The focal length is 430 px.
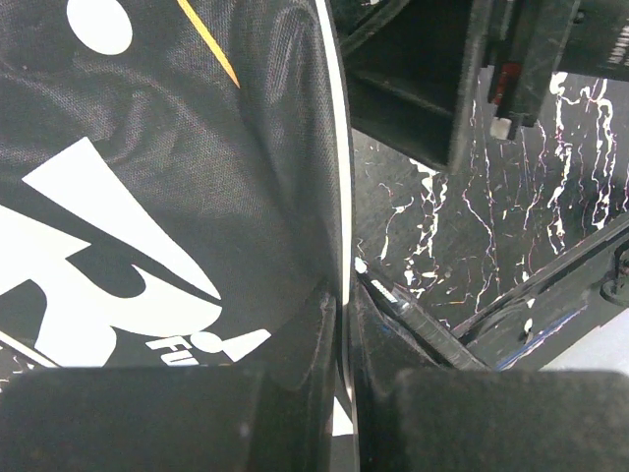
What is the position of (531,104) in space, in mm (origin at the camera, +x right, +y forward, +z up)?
(76, 144, 46)

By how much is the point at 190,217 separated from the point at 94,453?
204 mm

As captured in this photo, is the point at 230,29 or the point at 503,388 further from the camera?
the point at 230,29

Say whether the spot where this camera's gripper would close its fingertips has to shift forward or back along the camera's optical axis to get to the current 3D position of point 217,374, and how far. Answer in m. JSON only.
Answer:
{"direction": "back", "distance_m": 0.115}

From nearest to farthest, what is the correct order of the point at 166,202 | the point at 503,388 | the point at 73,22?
1. the point at 503,388
2. the point at 73,22
3. the point at 166,202

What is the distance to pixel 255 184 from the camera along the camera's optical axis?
227mm

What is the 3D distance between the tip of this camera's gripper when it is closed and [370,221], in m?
0.147

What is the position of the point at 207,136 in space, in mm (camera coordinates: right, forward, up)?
(-52, 213, 49)

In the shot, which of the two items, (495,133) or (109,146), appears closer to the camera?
(495,133)

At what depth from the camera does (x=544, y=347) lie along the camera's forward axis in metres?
0.467

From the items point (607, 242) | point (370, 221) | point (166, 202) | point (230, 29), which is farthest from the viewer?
point (607, 242)

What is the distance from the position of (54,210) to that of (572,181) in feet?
1.269

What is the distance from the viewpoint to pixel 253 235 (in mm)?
240

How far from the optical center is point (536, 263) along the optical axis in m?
0.391

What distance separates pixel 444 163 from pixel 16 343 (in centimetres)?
23.1

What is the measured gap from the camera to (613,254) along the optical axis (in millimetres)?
448

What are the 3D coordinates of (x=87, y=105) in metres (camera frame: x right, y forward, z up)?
(-0.098, 0.193, 0.057)

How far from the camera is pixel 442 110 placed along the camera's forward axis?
15.3cm

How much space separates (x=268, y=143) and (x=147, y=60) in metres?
0.064

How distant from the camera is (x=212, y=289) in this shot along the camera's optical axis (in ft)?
0.817

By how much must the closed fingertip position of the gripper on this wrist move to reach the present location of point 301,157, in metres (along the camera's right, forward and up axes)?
(-0.016, 0.061, 0.057)

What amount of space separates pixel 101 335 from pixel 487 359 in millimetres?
359

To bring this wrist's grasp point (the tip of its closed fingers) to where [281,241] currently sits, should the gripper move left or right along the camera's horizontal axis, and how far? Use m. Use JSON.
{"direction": "left", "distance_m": 0.028}

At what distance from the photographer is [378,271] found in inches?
12.32

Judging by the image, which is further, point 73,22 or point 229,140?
point 229,140

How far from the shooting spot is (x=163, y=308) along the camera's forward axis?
9.68 inches
